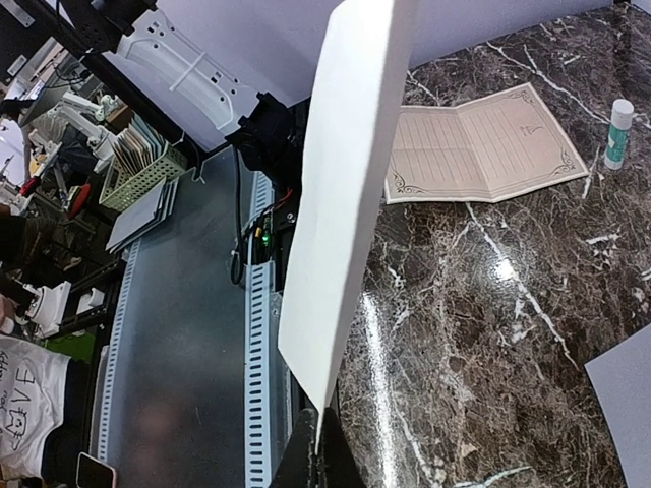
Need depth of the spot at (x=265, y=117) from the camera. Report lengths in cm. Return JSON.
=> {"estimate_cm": 43.5}
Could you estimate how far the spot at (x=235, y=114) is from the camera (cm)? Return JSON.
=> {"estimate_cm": 40.9}
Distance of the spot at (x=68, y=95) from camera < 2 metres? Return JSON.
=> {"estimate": true}
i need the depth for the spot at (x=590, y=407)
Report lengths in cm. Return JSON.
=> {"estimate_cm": 21.7}
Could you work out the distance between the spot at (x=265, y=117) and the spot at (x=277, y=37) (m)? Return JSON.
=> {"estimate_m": 0.226}
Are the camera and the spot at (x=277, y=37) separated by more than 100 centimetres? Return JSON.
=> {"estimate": false}
